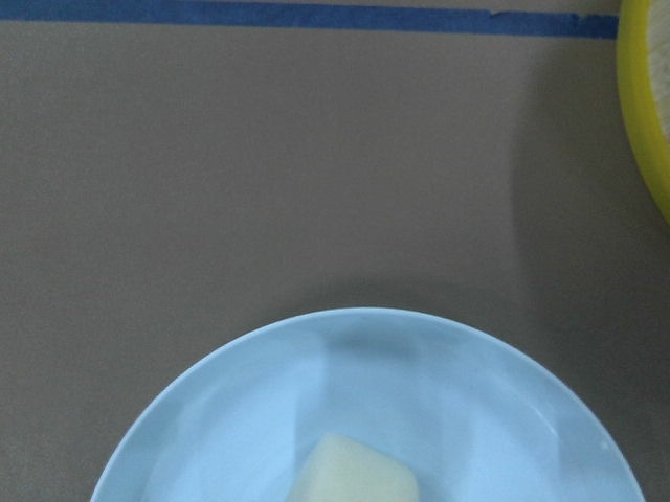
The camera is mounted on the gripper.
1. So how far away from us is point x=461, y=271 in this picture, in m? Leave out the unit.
0.177
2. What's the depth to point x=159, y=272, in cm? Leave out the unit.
17.8
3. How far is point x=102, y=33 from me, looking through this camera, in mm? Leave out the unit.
184
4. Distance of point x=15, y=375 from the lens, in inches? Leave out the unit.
6.9
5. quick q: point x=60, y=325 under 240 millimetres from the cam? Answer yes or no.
yes
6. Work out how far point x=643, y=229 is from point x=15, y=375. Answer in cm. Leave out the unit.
23.5
